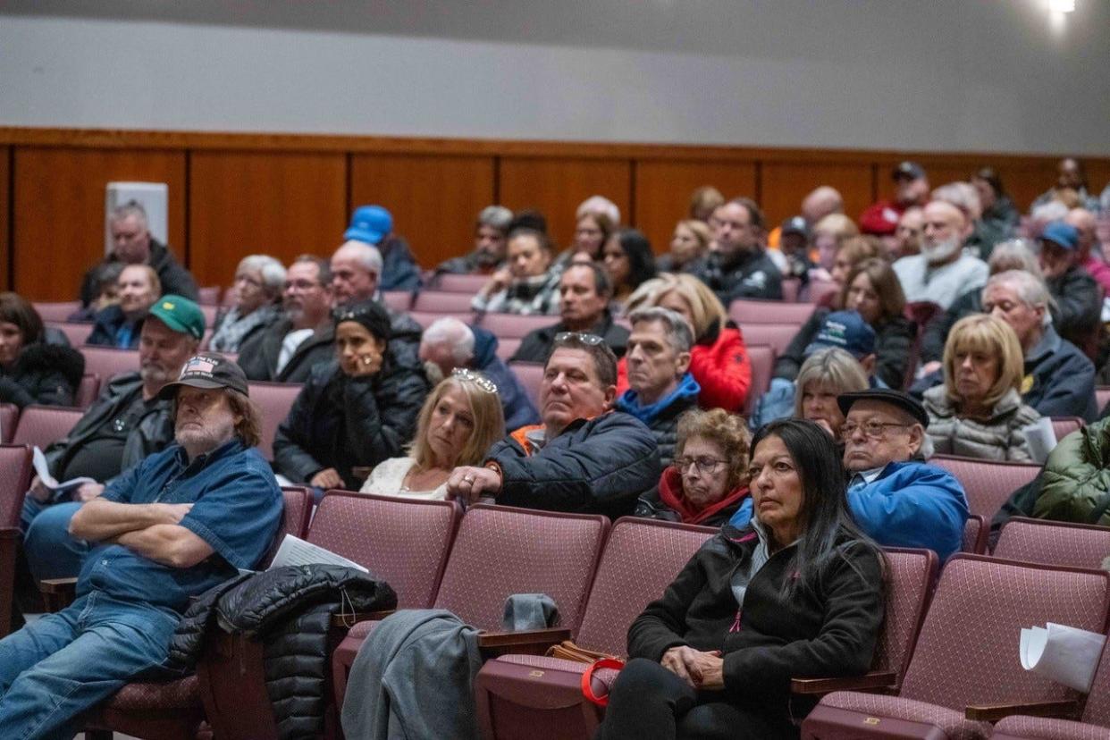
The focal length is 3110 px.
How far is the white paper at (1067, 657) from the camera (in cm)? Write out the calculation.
Edges: (1019, 639), (1097, 665)
Physical span ≈ 16.5 cm
Apparent span = √((1097 - 1019)² + (665 - 639)²) = 82 px
Depth = focal length · physical span / apparent span = 3110 · 16.5 / 82 = 625.8 cm
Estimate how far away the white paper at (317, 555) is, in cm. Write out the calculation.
Edges: (269, 565), (369, 570)
Physical span ≈ 25.5 cm
Apparent span = √((369 - 269)² + (570 - 565)²) = 100 px
Depth = focal length · physical span / apparent span = 3110 · 25.5 / 100 = 793.0 cm
